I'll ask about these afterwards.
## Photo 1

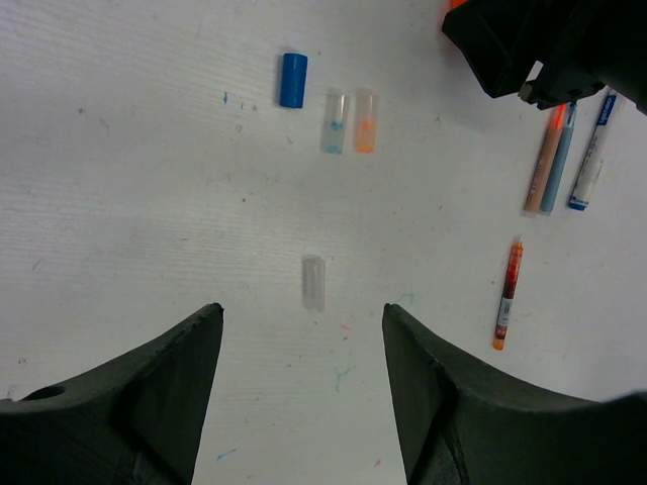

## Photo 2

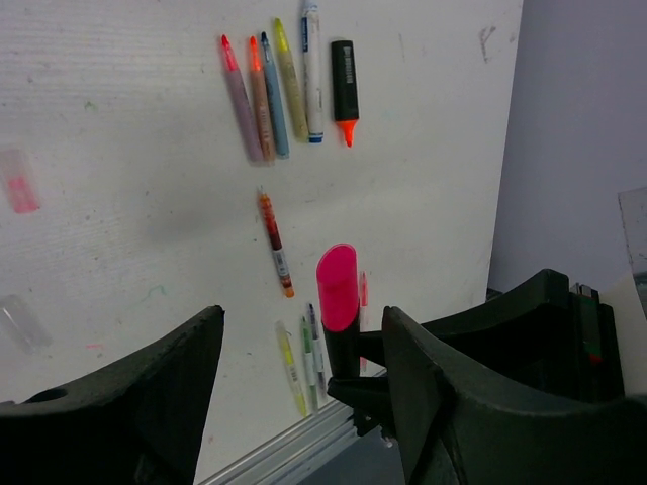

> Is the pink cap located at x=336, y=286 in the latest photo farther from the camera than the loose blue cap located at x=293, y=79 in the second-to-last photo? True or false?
false
